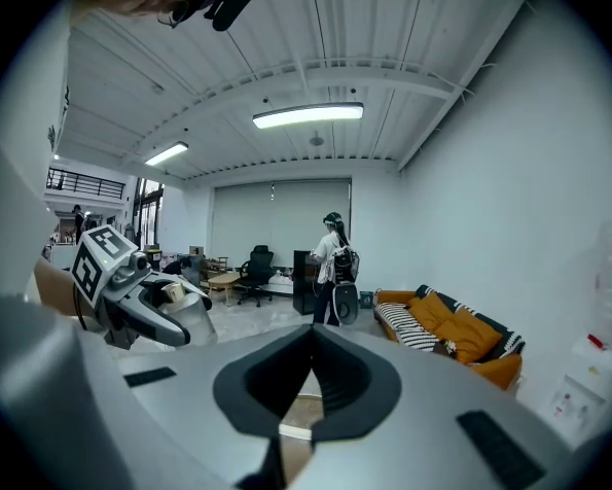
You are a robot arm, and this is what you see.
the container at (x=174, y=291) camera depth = 7 in
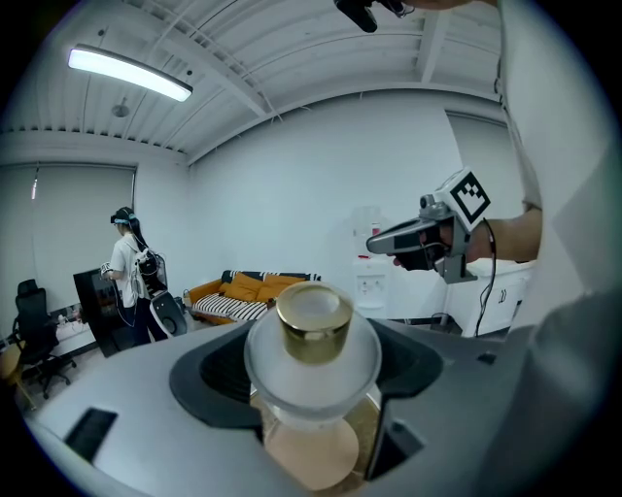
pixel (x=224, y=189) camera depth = 82 in
